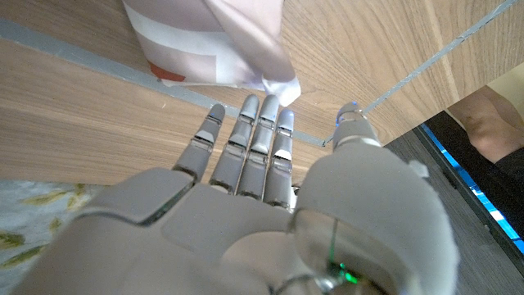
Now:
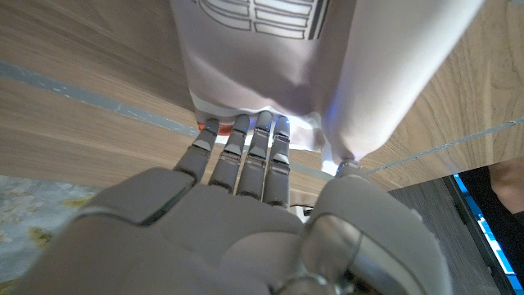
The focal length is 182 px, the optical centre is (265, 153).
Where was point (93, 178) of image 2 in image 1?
[57, 168]
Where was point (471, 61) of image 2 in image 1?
out of view
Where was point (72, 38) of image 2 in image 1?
out of view
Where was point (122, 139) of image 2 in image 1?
[75, 101]
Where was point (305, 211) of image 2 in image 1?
[296, 191]
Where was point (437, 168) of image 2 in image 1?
[410, 112]
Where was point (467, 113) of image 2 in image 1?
[416, 28]
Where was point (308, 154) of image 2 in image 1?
hidden
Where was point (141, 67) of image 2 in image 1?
out of view
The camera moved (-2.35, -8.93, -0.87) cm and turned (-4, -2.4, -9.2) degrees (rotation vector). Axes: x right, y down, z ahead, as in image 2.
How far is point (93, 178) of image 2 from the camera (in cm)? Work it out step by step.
Match in image 1: (57, 168)
Lens distortion: small
Without the rotation = (57, 168) rotated by (4, 2.4, 9.2) degrees = (74, 124)
Parallax in y = 124 - 178 = -54 px
Pixels from centre = 124 - 153 = -29 px
Depth = (focal length · move down - pixels from centre · move ahead) / parallax = (182 · (-8.93) - (-29) · (-0.87)) / (-54) = (-1625.26 - 25.23) / (-54) = -1650.49 / (-54) = 30.6 cm
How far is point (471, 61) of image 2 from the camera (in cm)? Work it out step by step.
Match in image 1: out of view, so can't triangulate
Estimated depth ≈ 16.7 cm
